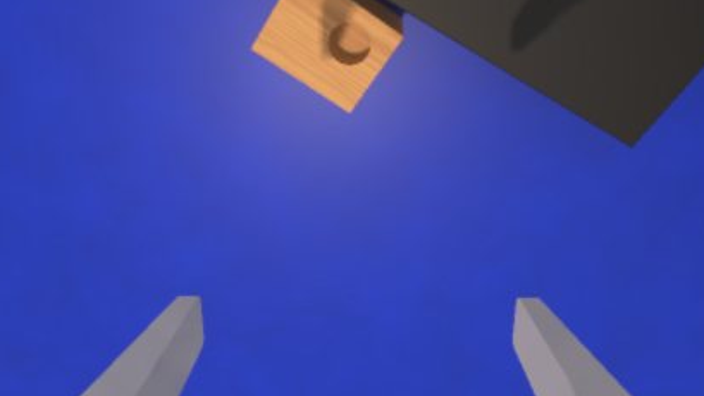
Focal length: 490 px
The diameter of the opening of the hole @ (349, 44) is 1 in.
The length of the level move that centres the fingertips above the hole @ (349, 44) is 2 in.
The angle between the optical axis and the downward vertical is 30°.
